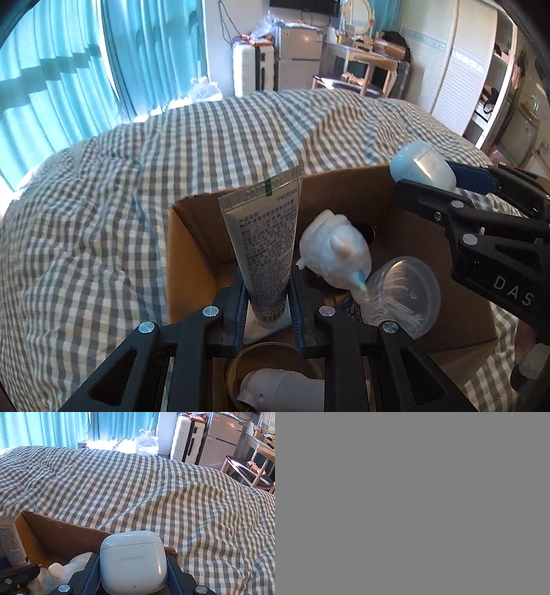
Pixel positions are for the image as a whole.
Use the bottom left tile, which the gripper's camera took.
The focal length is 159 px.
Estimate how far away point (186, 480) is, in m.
0.376
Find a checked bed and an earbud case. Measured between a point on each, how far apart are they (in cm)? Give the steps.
Checked bed: pixel (184, 499), depth ≈ 34.5 cm
Earbud case: pixel (133, 563), depth ≈ 10.3 cm
Gap across the image ≈ 13.7 cm
Depth gap = 34.5 − 10.3 = 24.2 cm
Total distance = √(gap across the image² + depth gap²) = √(13.7² + 24.2²) = 27.8 cm
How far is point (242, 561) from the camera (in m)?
0.246
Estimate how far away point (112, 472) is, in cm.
40.6
